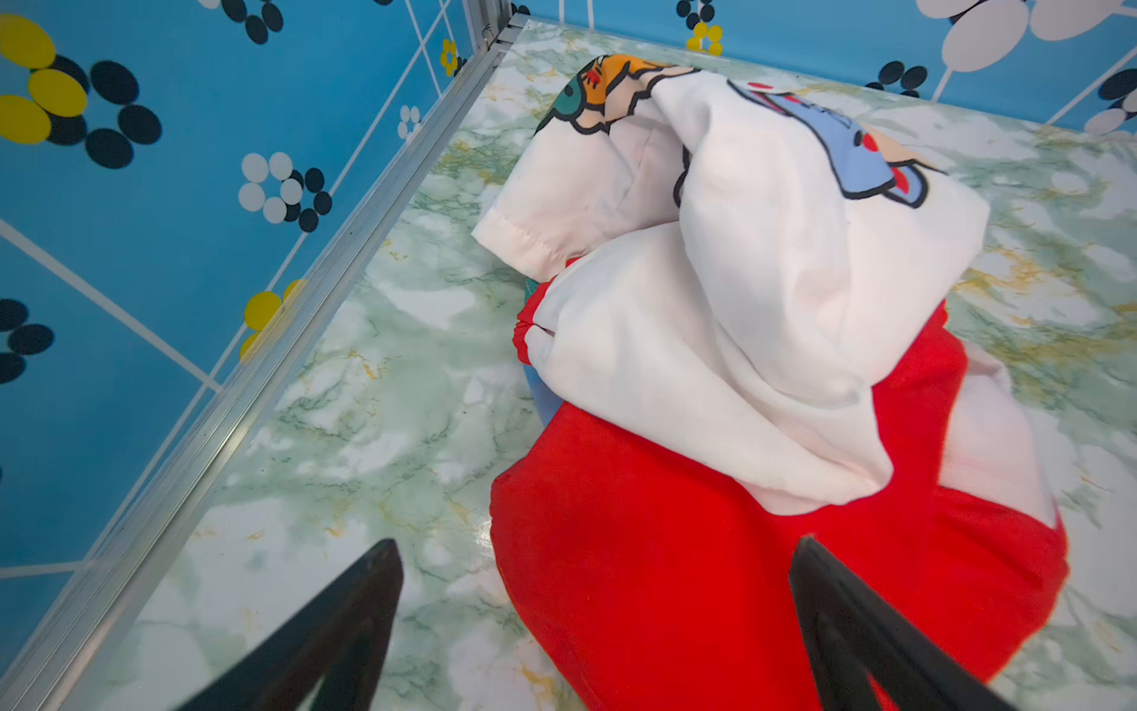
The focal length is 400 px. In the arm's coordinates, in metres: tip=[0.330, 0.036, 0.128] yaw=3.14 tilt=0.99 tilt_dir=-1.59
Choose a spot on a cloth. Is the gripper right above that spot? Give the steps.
Cloth: pixel (767, 238)
Spot straight below the gripper: (582, 567)
Offset right in the picture ≈ 0.065 m
Offset up in the picture ≈ 0.095 m
Picture right, in the arm's axes = (cos(yaw), sin(yaw)) = (cos(3.14), sin(3.14)) = (-1.000, 0.002)
Picture up, in the arm's axes = (-sin(yaw), cos(yaw)) = (-0.002, -1.000)
Move = offset right × picture right + offset up × picture up = 0.065 × (-1.000, 0.002) + 0.095 × (-0.002, -1.000) = (-0.065, -0.095) m
Goal = tip + move = (0.330, 0.036) + (-0.065, -0.095) = (0.265, -0.059) m
Length of the move = √((-0.065)² + (-0.095)²) = 0.115 m
Lined up (within 0.02 m)? 0.115 ≥ 0.02, so no
